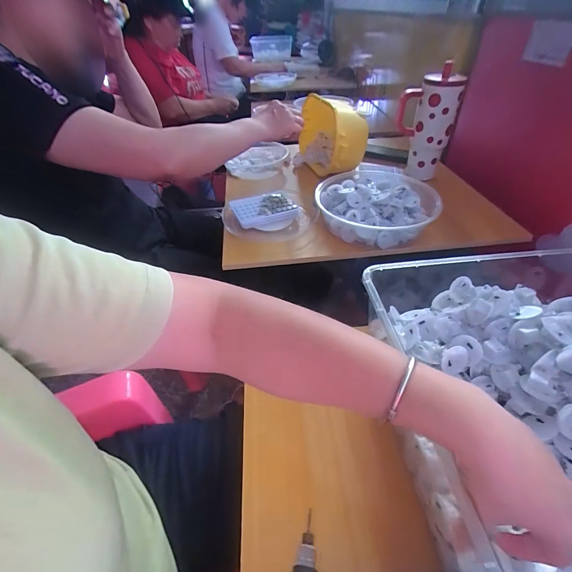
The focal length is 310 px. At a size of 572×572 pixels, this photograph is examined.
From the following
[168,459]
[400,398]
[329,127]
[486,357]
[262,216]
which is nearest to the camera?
[400,398]

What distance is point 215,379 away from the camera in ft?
3.316

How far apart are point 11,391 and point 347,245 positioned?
522mm

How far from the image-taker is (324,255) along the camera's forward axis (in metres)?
0.588

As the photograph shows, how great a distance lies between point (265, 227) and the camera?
0.657 metres

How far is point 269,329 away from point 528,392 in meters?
0.267

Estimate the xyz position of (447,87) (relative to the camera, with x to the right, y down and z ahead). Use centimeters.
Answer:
(39.3, -48.4, 76.4)

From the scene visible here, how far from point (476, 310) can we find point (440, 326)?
44 mm

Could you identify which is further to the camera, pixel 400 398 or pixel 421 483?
pixel 421 483

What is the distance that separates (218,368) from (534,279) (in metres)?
0.484

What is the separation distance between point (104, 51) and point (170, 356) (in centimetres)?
114.2

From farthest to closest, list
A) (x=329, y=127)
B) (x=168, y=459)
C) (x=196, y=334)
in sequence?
(x=329, y=127) → (x=168, y=459) → (x=196, y=334)

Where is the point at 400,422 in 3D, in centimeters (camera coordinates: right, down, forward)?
(7.7, 9.3, 21.2)

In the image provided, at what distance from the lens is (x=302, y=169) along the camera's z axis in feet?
3.014

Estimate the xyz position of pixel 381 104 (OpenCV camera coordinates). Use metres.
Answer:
(0.607, -1.152, 1.996)

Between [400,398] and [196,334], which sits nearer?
[400,398]

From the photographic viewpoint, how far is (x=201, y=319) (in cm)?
27.1

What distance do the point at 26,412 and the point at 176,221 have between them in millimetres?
914

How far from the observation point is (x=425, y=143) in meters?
0.809

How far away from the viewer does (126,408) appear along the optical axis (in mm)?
441

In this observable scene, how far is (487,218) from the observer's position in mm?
708

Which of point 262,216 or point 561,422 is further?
point 262,216

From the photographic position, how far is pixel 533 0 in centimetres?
83.2
